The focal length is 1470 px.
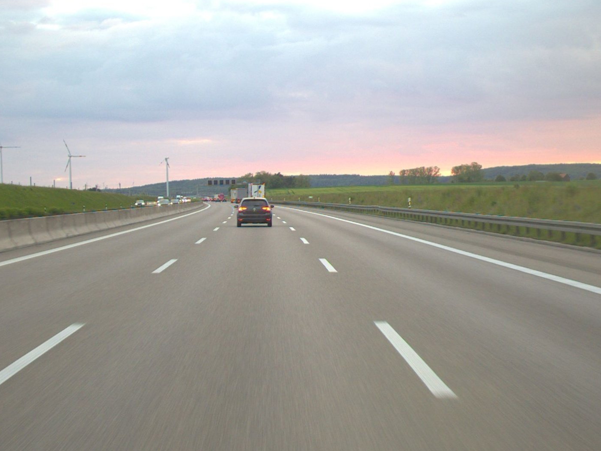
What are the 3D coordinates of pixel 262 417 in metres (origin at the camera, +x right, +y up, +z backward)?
(-0.25, -1.28, -9.85)

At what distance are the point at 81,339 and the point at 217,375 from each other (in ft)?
10.7

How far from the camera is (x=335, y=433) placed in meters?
9.31

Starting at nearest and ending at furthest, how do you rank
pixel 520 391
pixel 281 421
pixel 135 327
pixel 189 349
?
pixel 281 421, pixel 520 391, pixel 189 349, pixel 135 327

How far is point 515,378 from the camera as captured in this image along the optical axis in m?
11.9

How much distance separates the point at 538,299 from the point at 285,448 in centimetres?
1240

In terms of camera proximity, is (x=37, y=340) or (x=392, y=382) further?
(x=37, y=340)

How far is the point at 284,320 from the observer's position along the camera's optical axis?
17076mm

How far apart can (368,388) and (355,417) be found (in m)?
1.42

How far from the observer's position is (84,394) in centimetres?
1097

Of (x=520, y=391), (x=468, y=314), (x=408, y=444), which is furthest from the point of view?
(x=468, y=314)

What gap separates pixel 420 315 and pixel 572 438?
8865 mm

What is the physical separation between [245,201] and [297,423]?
60.4 metres

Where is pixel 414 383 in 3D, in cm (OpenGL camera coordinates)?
(89, -122, -1148)

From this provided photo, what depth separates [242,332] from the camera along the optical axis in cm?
1575

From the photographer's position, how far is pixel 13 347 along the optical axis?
46.5 feet

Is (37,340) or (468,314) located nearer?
(37,340)

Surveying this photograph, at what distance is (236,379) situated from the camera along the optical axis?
11802 millimetres

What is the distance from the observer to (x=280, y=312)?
60.2 feet

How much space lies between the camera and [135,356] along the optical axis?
13.4 m

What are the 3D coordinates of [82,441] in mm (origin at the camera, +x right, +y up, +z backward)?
(-1311, -1291, -8821)

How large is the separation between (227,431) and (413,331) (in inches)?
267

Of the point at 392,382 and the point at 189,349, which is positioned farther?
the point at 189,349
